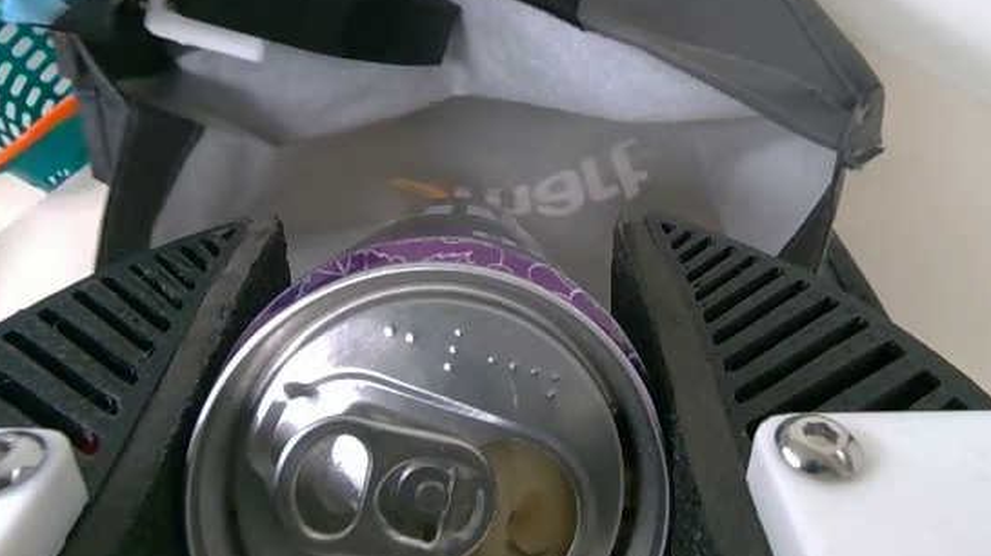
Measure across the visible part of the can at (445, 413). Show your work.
True span ≈ 5.0 cm
Edge pixels: (202, 413), (653, 413)
Span in the image = 653 - 202 = 451 px
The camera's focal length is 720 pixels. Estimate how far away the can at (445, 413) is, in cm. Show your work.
Depth = focal length · true span / span in the image = 720 · 5.0 / 451 = 8.0 cm
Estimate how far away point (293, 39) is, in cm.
21.5
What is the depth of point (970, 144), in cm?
42.3
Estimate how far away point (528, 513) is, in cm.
7.9
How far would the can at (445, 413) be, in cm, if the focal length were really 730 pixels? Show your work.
Depth = focal length · true span / span in the image = 730 · 5.0 / 451 = 8.1 cm
